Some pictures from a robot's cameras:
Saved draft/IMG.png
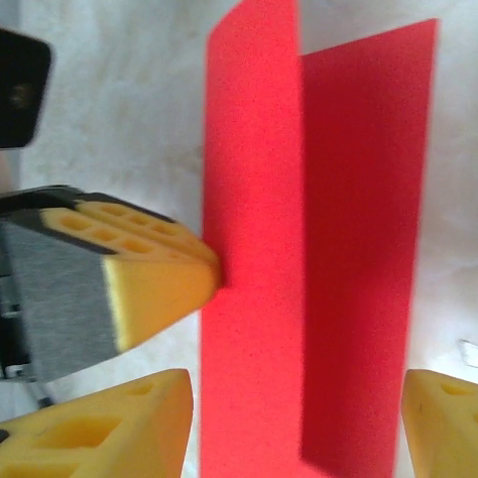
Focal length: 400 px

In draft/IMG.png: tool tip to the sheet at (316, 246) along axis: 3.1 inches
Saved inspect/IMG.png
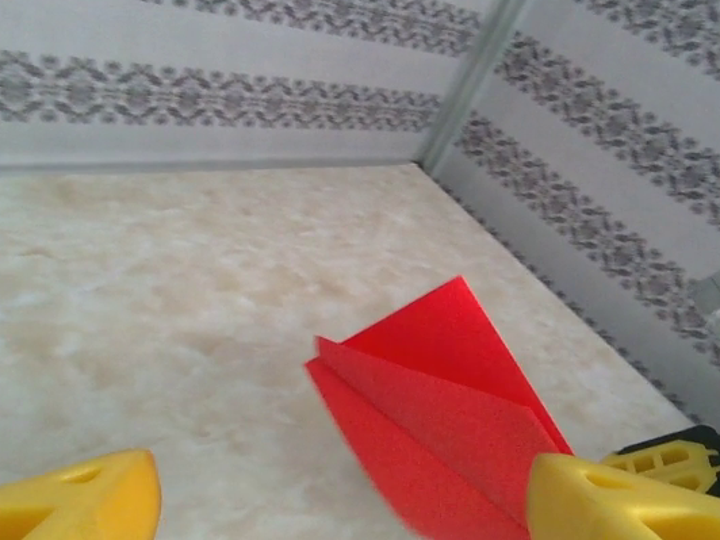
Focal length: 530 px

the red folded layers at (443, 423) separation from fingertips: 5.7 inches
